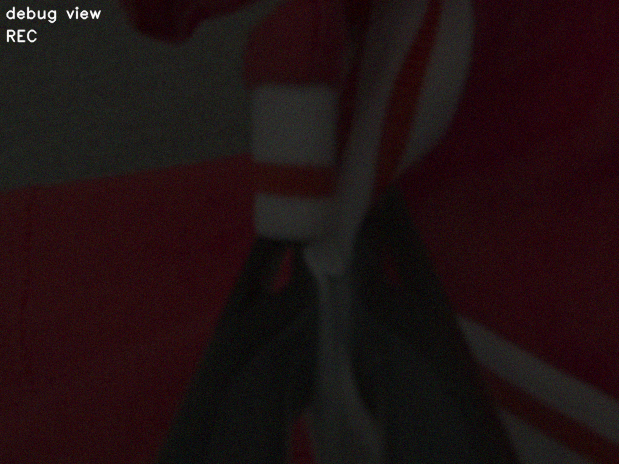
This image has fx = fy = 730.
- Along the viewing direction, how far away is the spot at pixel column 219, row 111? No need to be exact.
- approximately 21 cm
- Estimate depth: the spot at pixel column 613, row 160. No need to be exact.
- approximately 15 cm
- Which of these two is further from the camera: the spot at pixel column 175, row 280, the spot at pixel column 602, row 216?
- the spot at pixel column 175, row 280
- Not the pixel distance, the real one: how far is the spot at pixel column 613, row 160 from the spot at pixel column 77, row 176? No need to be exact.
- approximately 16 cm
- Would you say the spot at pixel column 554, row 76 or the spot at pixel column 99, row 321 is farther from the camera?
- the spot at pixel column 99, row 321
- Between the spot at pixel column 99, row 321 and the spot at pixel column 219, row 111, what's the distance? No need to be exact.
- approximately 7 cm
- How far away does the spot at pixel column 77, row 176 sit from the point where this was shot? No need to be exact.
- approximately 23 cm
